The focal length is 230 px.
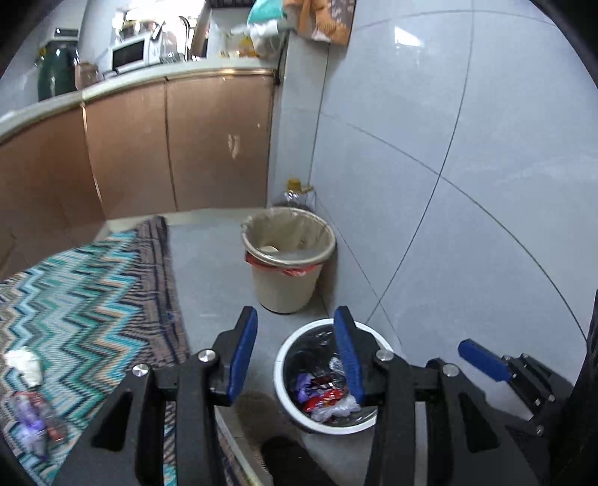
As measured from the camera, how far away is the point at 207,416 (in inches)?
1.92

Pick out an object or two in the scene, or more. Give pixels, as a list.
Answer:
- blurred wrapper (33,419)
- crumpled tissue (23,364)
- zigzag cloth (93,291)

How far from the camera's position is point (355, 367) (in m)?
0.076

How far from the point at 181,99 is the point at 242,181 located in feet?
1.606

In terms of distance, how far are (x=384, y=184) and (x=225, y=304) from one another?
0.648 meters

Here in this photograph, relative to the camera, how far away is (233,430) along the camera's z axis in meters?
0.462

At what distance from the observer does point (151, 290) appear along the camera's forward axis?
228 mm

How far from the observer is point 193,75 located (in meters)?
0.641

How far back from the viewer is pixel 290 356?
42.6 centimetres

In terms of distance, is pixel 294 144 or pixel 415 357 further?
pixel 294 144

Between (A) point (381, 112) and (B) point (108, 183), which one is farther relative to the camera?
(B) point (108, 183)

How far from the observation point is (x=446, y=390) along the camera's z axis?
55mm

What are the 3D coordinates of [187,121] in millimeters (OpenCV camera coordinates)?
(-454, -542, 767)

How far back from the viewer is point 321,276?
0.840 meters

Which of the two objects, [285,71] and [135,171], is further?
[135,171]

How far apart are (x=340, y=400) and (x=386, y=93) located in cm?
67.3

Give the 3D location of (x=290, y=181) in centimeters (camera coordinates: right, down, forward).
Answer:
(-2.0, -25.2, 79.4)

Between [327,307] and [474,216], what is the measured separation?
626 millimetres
